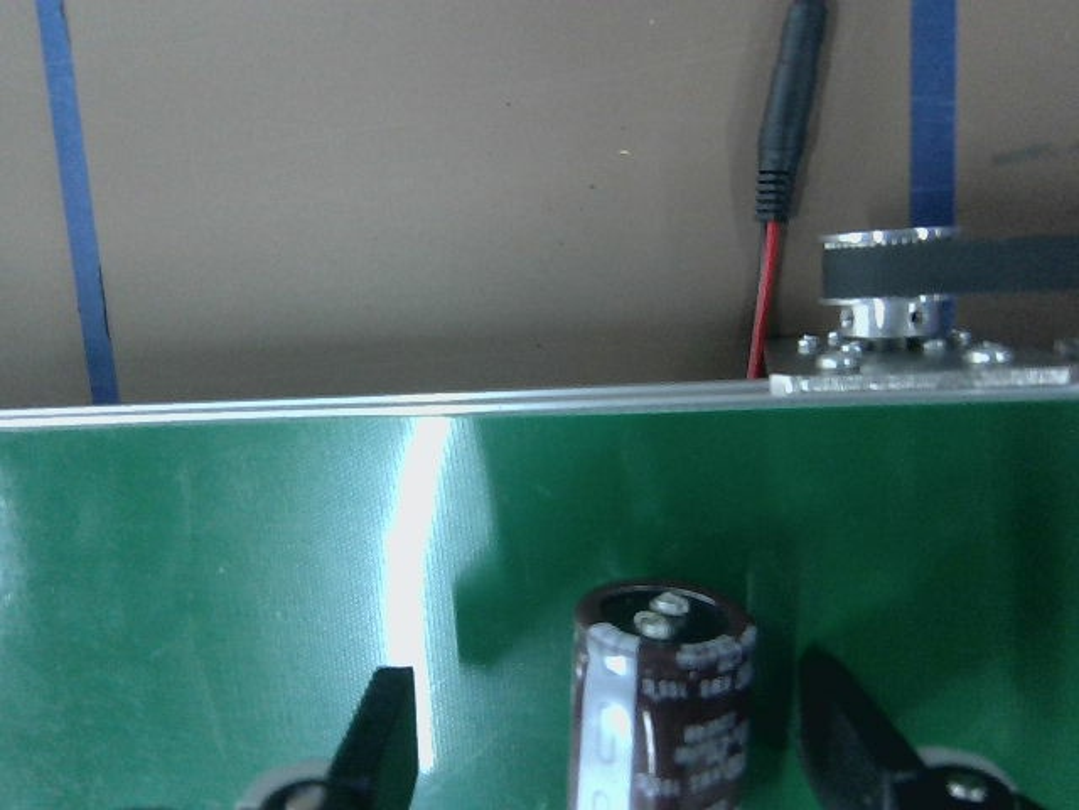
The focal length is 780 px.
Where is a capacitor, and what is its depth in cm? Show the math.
Pixel: (668, 701)
Endpoints: (573, 694), (751, 701)
Span in pixels = √((751 - 573)² + (701 - 694)²) = 178 px
Physical span ≈ 2.8 cm
Depth = focal length · physical span / span in pixels = 780 · 2.8 / 178 = 12.3 cm
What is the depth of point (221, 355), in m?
0.235
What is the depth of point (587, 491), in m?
0.148
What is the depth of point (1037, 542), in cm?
13.2
